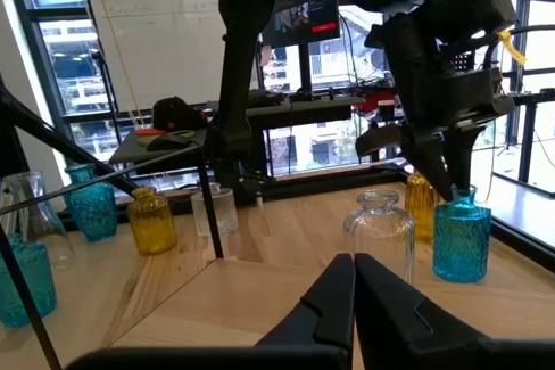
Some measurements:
- Based on this photo, what's the distance between the amber vase at (150, 216) and the small vase at (90, 200)?
- 13.9 cm
- Can you estimate how long the amber vase at (150, 216) is?
- 10.3 cm
- Along the viewing direction, how far away is the small vase at (90, 200)?
- 61.6 cm
